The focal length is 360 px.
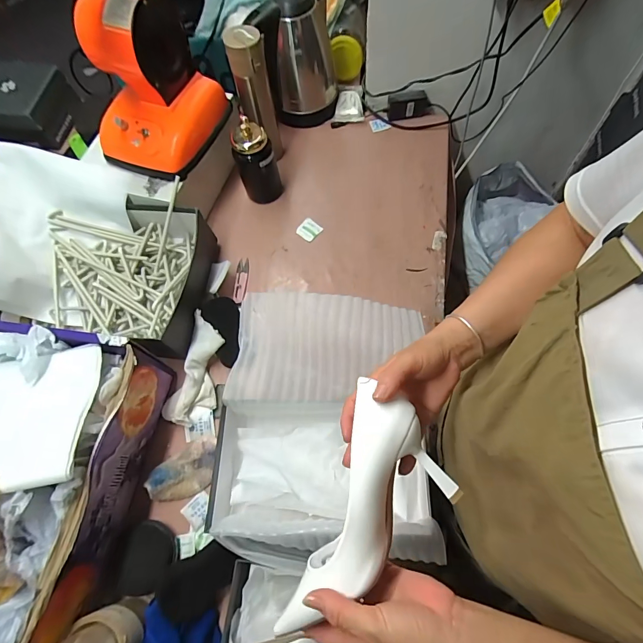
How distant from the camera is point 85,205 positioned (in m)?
0.705

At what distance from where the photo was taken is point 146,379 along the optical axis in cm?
56.1

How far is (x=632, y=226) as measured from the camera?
0.689 ft

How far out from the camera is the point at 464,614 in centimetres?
26.9

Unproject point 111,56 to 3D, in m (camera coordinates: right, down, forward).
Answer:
(-0.330, -0.416, 0.605)

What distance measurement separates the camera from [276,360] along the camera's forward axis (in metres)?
0.549

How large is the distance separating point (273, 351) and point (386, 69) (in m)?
0.680

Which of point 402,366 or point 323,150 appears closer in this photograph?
point 402,366

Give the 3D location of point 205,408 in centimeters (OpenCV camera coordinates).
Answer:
(-19.5, 14.9, 61.3)

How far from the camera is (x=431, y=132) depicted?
843mm

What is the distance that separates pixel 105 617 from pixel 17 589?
0.362ft

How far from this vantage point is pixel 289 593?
481 millimetres

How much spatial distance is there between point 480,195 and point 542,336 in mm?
807

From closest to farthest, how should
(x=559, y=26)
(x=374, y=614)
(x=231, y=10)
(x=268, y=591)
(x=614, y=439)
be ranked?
(x=614, y=439)
(x=374, y=614)
(x=268, y=591)
(x=559, y=26)
(x=231, y=10)

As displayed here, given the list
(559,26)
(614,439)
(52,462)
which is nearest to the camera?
(614,439)

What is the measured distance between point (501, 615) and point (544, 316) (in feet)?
0.793

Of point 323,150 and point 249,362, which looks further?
point 323,150

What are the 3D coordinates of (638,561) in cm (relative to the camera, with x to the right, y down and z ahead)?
(16.9, 12.8, 17.8)

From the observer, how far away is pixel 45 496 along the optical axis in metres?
0.435

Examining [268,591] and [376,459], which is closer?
[376,459]

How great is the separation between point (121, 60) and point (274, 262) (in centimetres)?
38.8

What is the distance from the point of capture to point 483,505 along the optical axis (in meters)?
0.349

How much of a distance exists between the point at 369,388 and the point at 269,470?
240 mm
